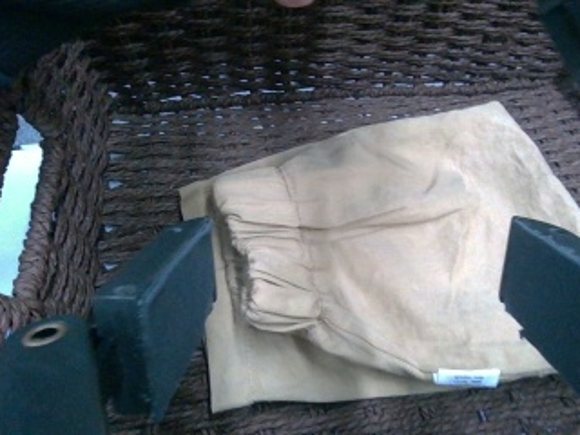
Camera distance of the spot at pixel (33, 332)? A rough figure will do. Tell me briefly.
The camera sees the spot at pixel (33, 332) at a depth of 0.07 m.
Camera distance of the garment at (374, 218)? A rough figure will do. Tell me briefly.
The camera sees the garment at (374, 218) at a depth of 0.21 m.
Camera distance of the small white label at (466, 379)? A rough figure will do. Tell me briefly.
The camera sees the small white label at (466, 379) at a depth of 0.16 m.
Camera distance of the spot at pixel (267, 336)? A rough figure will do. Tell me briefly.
The camera sees the spot at pixel (267, 336) at a depth of 0.20 m.
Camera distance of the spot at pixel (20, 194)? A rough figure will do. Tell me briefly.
The camera sees the spot at pixel (20, 194) at a depth of 0.26 m.
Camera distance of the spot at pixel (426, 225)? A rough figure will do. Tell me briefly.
The camera sees the spot at pixel (426, 225) at a depth of 0.22 m.
